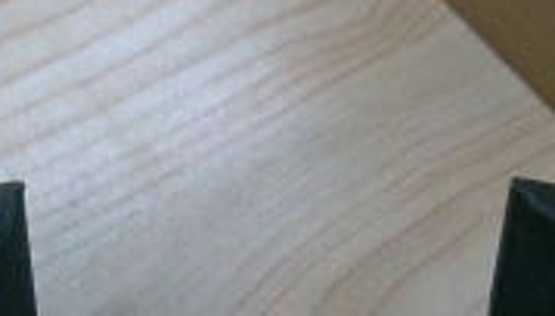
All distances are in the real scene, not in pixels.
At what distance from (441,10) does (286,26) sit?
3.3cm

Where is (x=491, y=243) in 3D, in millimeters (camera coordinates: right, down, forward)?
(39, 16, 126)

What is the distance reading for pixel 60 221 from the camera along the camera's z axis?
0.118 m

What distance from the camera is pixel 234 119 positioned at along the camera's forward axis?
13.2cm

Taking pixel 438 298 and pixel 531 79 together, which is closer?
pixel 438 298

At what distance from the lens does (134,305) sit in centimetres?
11.2

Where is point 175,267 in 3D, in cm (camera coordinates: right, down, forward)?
(-1.8, 1.9, 11.6)

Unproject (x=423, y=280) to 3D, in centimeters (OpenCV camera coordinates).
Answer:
(2.6, 2.2, 12.0)

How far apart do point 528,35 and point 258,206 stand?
0.061 meters

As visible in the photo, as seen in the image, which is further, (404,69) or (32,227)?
(404,69)

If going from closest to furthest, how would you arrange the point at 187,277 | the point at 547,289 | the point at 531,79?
the point at 547,289 → the point at 187,277 → the point at 531,79

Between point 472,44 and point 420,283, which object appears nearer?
point 420,283

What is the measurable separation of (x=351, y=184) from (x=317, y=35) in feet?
0.112

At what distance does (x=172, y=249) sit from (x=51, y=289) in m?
0.022

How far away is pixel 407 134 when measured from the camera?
0.134 meters

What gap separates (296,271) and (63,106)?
0.055 m

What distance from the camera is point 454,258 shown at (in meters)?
0.123

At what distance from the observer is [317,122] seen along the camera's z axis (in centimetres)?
13.4

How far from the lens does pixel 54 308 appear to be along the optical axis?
0.110 metres

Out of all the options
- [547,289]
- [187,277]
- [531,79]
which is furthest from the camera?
[531,79]

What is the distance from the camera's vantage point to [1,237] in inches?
3.35

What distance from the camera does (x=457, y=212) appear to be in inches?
5.03
